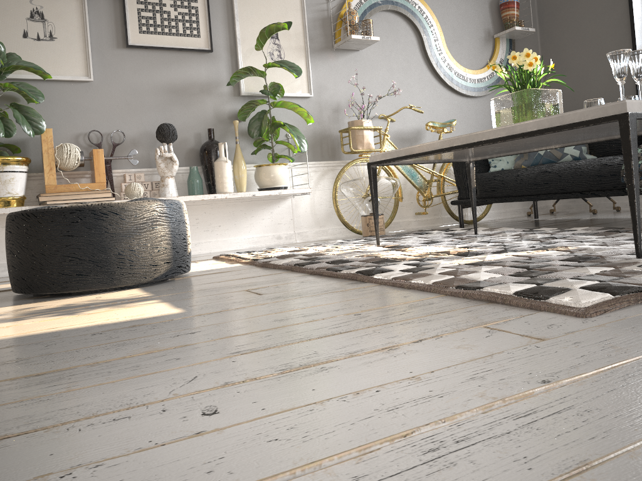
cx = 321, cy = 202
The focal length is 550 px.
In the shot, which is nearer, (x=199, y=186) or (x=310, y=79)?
(x=199, y=186)

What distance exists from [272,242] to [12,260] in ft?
6.81

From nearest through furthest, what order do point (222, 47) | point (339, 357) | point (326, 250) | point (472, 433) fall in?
point (472, 433) < point (339, 357) < point (326, 250) < point (222, 47)

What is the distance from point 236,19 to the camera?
396 cm

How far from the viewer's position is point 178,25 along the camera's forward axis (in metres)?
3.77

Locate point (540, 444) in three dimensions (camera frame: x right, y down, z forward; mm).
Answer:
(225, 249, 570)

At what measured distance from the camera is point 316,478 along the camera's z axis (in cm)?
54

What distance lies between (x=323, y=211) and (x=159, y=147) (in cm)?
135

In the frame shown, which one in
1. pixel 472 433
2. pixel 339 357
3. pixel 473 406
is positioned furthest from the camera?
pixel 339 357

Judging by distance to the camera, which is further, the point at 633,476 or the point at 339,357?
the point at 339,357

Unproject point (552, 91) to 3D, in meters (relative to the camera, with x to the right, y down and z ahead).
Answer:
(1.00, -0.48, 2.40)

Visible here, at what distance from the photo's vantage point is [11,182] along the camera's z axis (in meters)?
3.01

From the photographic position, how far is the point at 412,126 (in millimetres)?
4693

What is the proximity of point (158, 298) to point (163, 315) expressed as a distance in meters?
0.36

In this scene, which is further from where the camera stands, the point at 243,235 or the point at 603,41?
the point at 603,41

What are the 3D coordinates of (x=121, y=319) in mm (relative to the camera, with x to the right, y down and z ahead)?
(-534, 314, 1488)

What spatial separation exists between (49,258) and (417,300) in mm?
1395

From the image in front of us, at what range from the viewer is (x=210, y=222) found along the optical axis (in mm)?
3832

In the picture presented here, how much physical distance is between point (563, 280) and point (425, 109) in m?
3.57

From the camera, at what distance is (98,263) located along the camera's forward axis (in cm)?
205

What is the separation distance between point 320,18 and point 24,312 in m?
3.26

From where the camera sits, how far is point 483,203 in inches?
157

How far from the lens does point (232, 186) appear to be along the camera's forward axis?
362 centimetres
